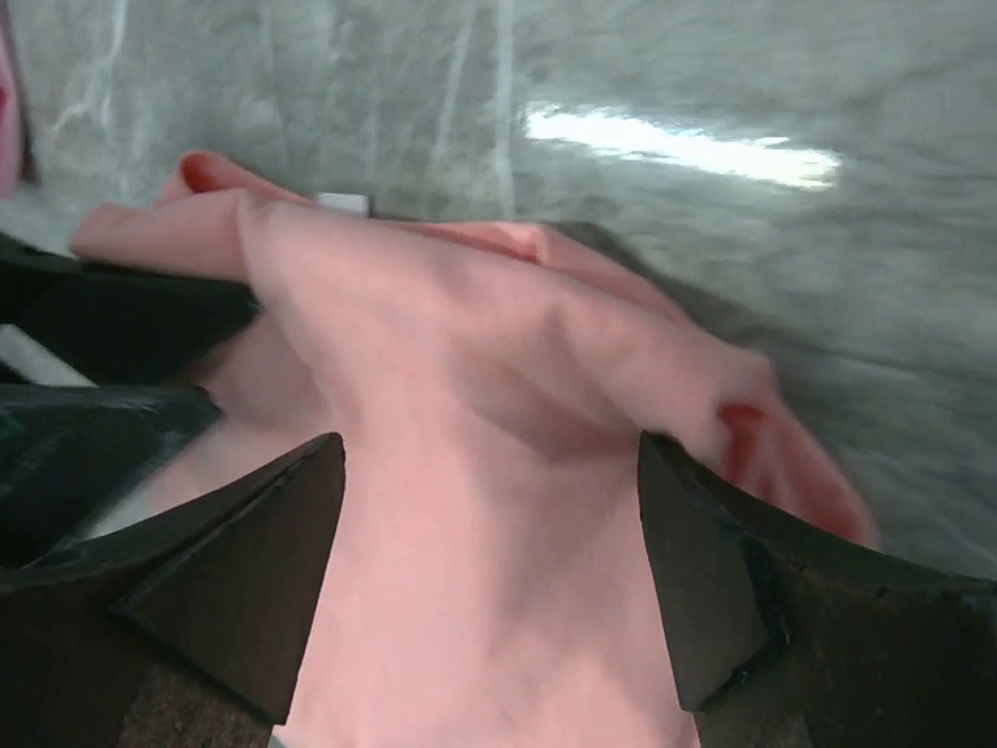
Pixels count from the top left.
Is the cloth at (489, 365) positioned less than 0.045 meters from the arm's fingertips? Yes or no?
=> Yes.
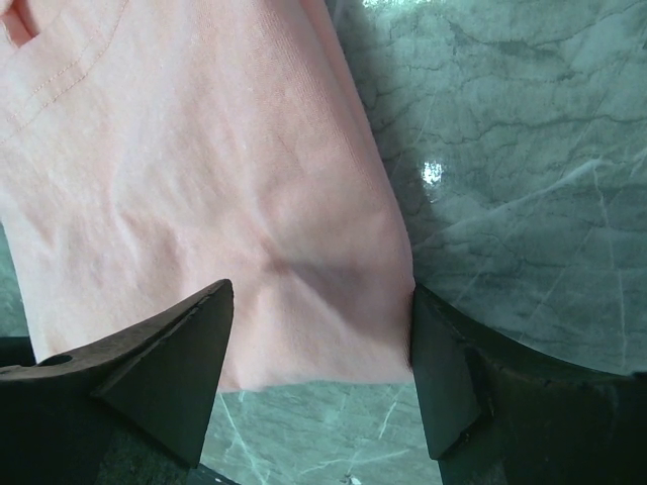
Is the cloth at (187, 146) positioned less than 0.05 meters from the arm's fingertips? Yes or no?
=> No.
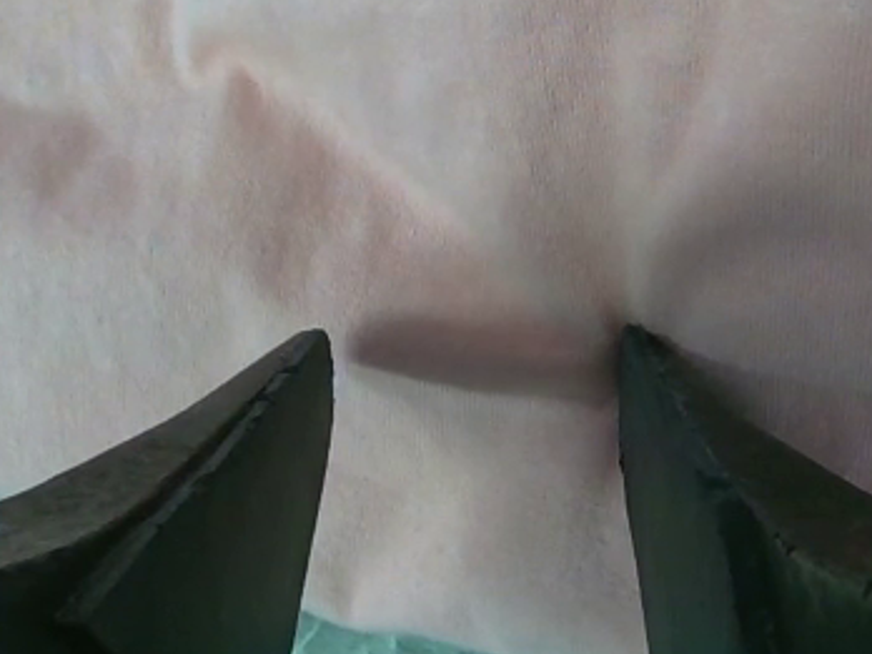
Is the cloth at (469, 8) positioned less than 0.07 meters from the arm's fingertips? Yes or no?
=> Yes.
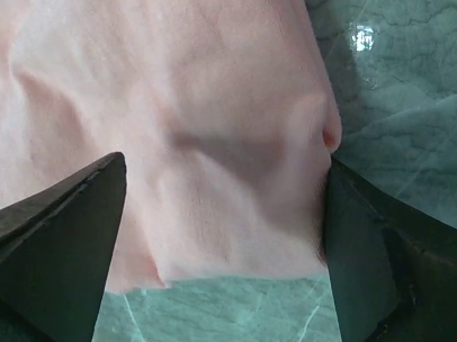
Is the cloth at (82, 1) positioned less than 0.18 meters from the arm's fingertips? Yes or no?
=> Yes.
